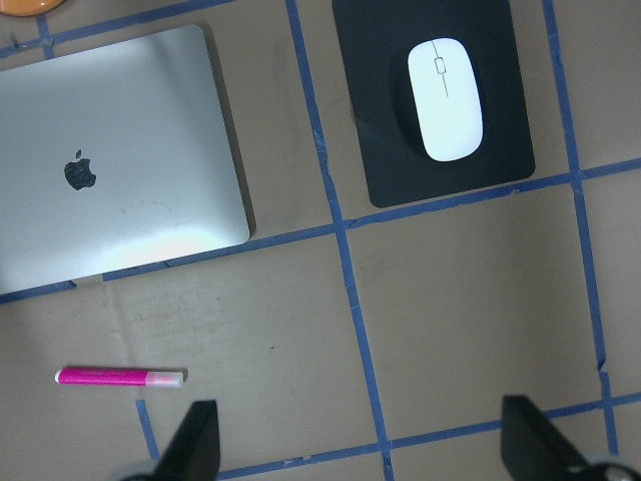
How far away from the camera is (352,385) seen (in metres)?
0.491

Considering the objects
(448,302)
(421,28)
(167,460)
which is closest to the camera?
(167,460)

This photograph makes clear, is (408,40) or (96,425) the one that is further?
(96,425)

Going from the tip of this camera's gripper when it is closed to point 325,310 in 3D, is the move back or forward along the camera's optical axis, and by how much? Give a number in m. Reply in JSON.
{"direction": "forward", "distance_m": 0.320}

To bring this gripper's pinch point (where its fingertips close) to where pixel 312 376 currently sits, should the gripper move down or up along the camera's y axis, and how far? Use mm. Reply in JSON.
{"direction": "down", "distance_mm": 85}

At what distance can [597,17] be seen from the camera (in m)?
0.437

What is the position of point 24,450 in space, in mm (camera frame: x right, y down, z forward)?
(-329, 231, 509)

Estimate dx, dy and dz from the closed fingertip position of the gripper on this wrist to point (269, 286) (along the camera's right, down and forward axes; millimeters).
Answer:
(-66, -11, 318)

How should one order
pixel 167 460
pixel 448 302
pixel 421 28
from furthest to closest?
1. pixel 448 302
2. pixel 421 28
3. pixel 167 460

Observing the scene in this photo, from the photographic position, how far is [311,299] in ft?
1.572

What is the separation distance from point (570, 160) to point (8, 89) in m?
0.553

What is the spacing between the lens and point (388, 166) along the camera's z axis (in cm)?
46.0

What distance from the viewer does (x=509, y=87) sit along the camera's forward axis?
17.64 inches

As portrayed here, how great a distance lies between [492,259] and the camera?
0.470m

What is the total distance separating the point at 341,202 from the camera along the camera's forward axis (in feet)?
1.528

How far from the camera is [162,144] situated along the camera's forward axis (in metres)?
0.456

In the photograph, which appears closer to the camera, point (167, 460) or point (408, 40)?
point (167, 460)

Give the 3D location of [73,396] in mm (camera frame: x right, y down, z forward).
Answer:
(-268, 167, 499)

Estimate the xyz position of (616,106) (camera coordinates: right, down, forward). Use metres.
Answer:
(0.284, -0.129, 0.447)

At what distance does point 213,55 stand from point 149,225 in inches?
7.01

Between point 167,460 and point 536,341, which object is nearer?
point 167,460

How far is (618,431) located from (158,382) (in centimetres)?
48.9

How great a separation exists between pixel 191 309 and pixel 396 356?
218 millimetres

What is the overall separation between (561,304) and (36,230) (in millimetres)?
535

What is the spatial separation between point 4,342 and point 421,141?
18.98 inches

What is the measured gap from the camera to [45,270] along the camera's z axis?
471 millimetres

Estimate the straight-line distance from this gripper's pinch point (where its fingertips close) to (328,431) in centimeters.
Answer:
36.8
